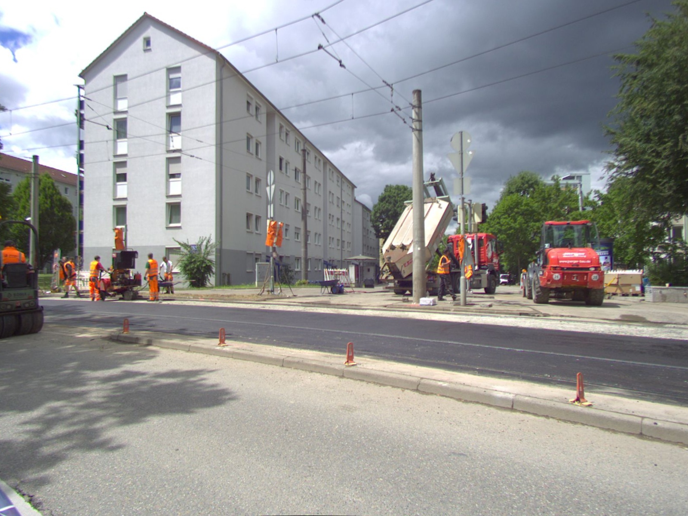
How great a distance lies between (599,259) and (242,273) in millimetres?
21130

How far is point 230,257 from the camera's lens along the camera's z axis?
27.0 metres

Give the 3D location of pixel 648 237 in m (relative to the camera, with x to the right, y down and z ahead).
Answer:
(24.62, -1.62, 36.89)

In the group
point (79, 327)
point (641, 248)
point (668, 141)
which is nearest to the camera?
point (79, 327)

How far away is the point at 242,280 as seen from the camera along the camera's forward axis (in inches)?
1131

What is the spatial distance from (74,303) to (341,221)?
45375mm

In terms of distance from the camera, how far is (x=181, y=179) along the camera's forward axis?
25.8 metres

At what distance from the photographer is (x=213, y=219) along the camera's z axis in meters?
25.2

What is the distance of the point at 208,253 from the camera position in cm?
2525

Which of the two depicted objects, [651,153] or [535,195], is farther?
[535,195]

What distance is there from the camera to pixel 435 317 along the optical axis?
11.5 metres

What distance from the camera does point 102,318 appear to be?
1157cm

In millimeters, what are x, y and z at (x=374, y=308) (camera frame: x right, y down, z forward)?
(939, 1552, 13686)

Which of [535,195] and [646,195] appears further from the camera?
[535,195]

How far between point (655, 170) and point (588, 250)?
2094cm

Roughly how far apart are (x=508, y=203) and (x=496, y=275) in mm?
32766

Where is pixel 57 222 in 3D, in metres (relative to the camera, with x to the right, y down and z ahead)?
(-36.80, -4.50, 52.44)

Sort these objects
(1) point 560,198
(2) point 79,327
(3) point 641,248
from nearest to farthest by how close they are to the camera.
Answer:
(2) point 79,327
(3) point 641,248
(1) point 560,198

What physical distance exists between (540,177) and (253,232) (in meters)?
49.7

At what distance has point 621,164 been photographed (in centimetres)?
3670

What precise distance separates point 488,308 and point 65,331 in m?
10.8

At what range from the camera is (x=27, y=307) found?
8.49m

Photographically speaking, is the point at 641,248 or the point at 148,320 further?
the point at 641,248
